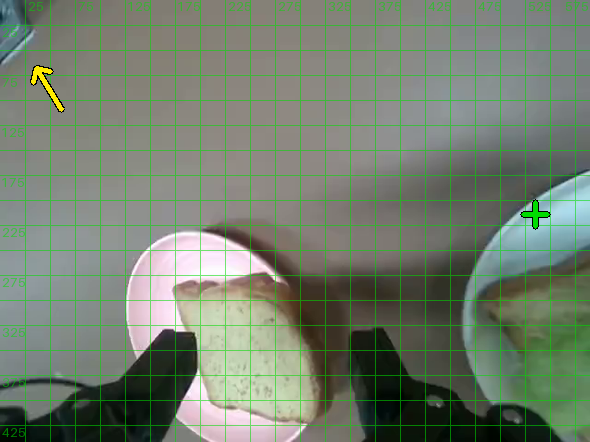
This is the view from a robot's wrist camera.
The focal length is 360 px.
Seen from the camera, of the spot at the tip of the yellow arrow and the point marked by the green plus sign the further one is the spot at the tip of the yellow arrow.
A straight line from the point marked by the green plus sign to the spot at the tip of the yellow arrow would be 465 mm long.
